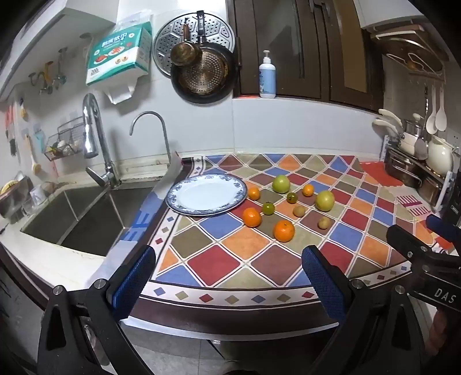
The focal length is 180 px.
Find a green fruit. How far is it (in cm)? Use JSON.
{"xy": [281, 184], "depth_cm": 45.2}
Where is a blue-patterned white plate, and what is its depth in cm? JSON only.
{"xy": [205, 194], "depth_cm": 48.5}
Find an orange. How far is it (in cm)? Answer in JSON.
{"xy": [284, 229], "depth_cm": 31.1}
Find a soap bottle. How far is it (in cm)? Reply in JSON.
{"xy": [268, 89], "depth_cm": 53.8}
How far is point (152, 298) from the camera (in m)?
0.22
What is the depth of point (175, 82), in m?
0.49
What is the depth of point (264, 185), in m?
0.52
